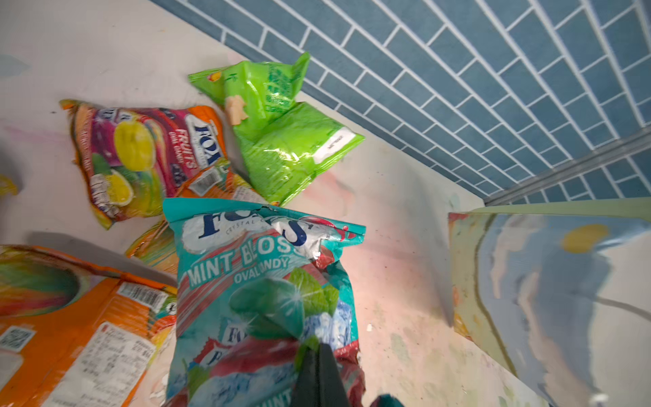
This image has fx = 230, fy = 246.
1. How much extra depth does pixel (558, 259) have over the teal mint snack packet located at (261, 282) (m)? Tell me briefly.
Just about 0.120 meters.
2. Compute the norm of the vector from the teal mint snack packet located at (261, 282) to pixel (413, 74). In m, please. Tell me briefly.
Around 0.491 meters.
3. Need the camera-distance difference: pixel (564, 191) minus pixel (547, 255). In m, please. Answer in a sentence.
My estimate is 0.409 meters.
